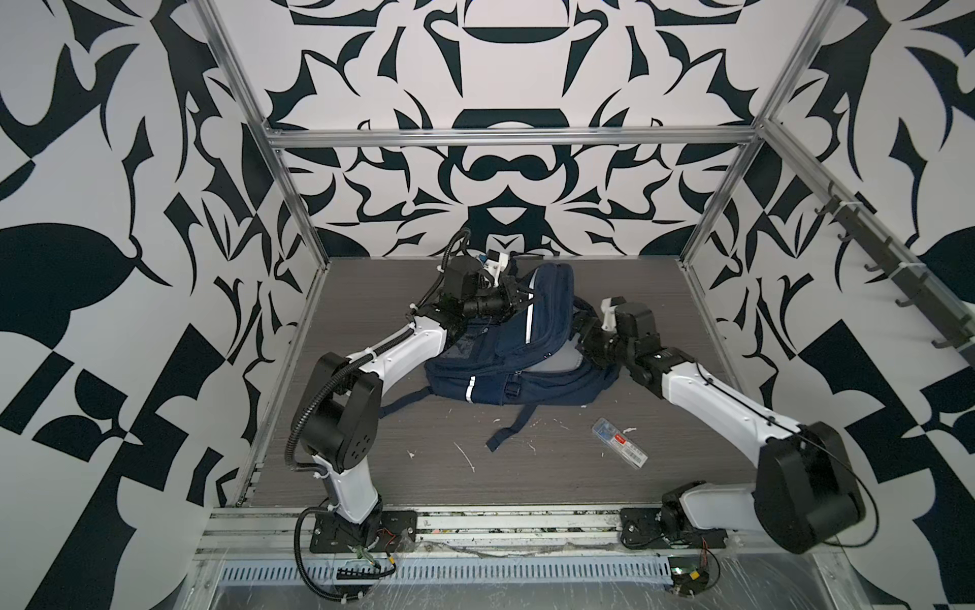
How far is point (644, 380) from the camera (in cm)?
63.3
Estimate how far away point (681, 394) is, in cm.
58.4
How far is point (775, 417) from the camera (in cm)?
47.9
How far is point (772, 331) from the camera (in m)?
0.920
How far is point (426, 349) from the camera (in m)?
0.621
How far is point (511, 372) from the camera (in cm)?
82.9
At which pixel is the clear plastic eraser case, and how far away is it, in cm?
(603, 428), 87.9 cm
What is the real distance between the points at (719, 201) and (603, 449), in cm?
77.9
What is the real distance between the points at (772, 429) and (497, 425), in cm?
55.7
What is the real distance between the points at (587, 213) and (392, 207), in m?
0.590
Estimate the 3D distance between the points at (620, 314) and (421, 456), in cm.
52.8
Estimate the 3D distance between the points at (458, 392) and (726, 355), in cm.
75.6
